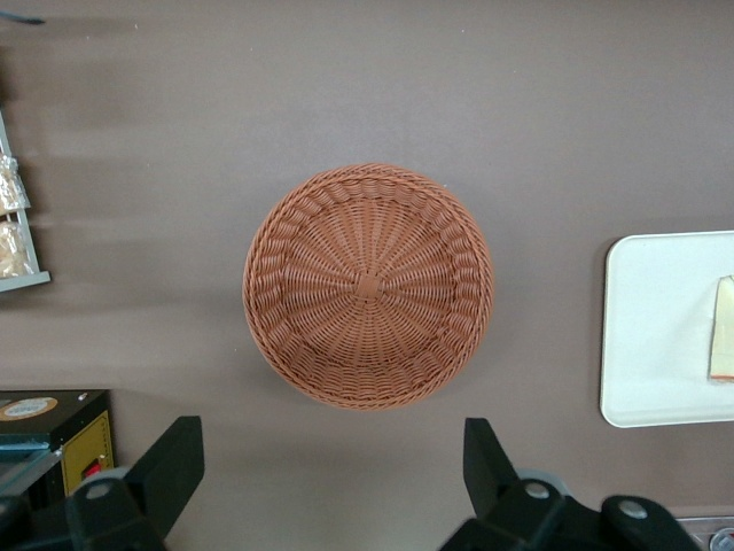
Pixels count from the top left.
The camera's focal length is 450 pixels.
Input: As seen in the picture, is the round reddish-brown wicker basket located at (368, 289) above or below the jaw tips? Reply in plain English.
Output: The round reddish-brown wicker basket located at (368, 289) appears above the jaw tips in the picture.
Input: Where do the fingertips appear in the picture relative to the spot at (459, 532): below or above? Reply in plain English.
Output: In the picture, the fingertips are above the spot at (459, 532).
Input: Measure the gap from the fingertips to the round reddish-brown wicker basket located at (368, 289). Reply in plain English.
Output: Around 0.402 metres to the round reddish-brown wicker basket.
